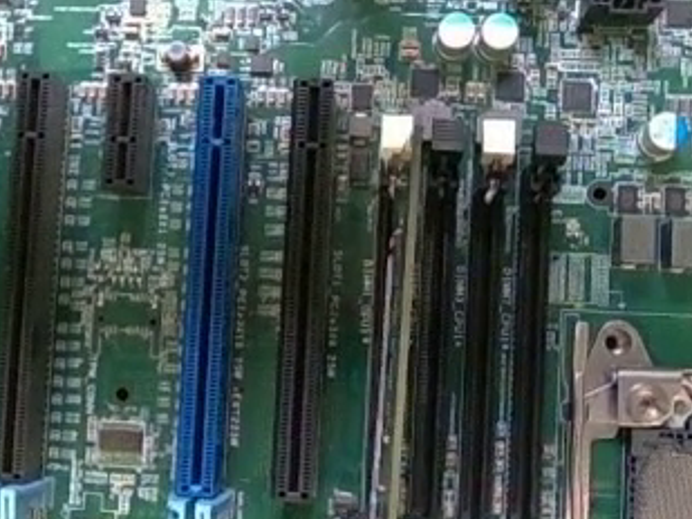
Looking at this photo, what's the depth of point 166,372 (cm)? 19.3
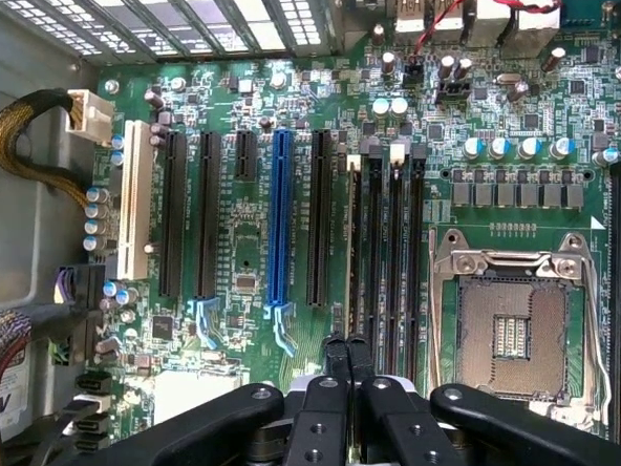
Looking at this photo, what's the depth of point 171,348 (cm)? 22.8
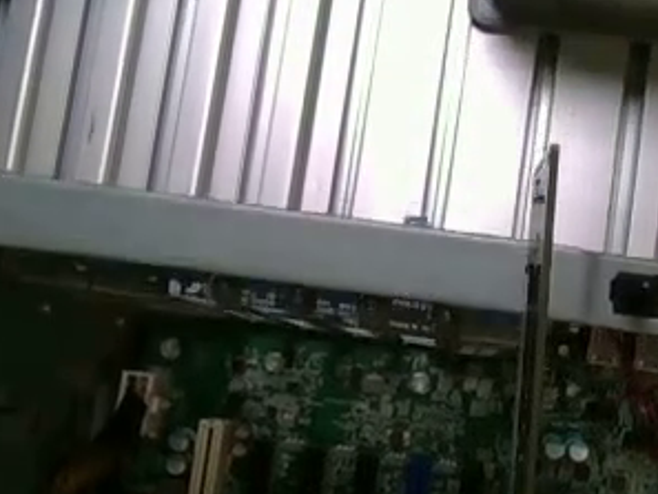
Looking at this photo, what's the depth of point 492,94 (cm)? 37.5
